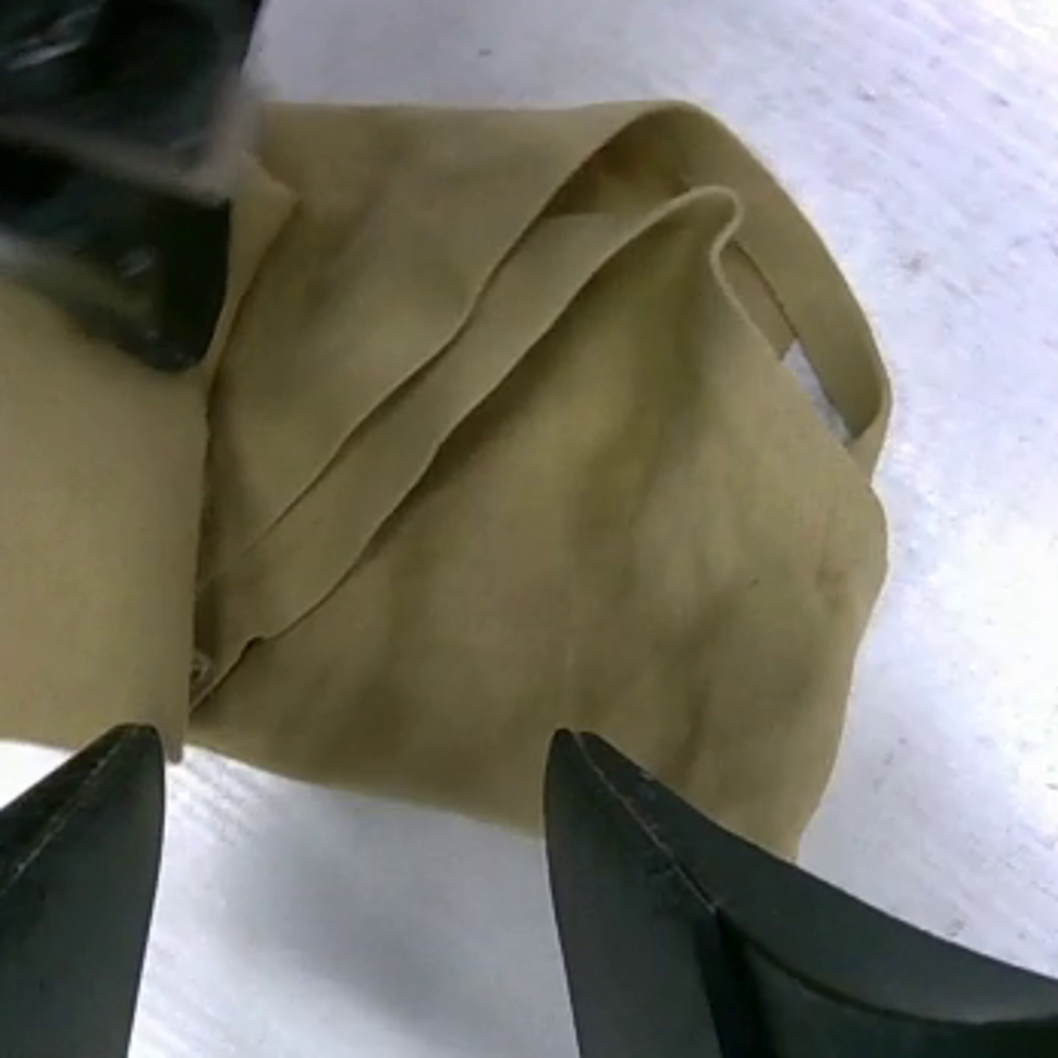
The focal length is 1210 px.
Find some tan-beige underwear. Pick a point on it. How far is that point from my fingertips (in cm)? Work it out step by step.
Where the fingertips would meet: pixel (329, 736), depth ≈ 14.9 cm
Tan-beige underwear: pixel (452, 529), depth ≈ 17.4 cm
Ahead = object depth − fingertip depth = 17.4 − 14.9 = 2.5 cm
Right of the fingertips ≈ 1.7 cm
Down from the fingertips ≈ -2.7 cm
Distance = √(ahead² + right² + down²) = √(2.5² + 1.7² + (-2.7)²) = 4.1 cm
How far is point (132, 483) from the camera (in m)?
0.164
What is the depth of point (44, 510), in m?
0.162
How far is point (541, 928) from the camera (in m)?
0.185
